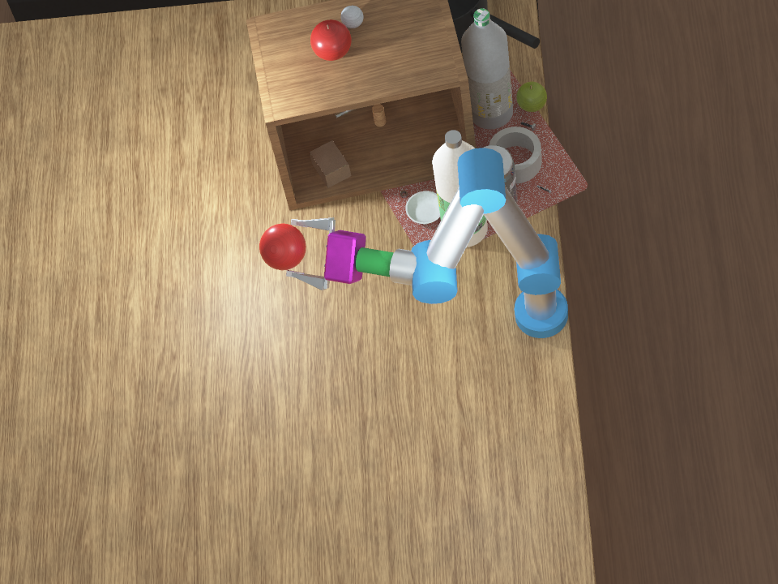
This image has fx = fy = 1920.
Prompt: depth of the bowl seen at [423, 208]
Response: About 12.4 ft.

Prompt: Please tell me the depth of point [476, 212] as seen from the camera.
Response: About 10.6 ft.

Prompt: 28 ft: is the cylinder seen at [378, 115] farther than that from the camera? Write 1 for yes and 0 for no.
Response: 0

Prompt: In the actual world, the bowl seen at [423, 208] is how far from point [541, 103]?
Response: About 1.1 ft.

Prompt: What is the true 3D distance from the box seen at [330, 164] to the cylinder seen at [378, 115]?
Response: About 0.5 ft.

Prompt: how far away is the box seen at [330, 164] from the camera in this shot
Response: About 12.4 ft.

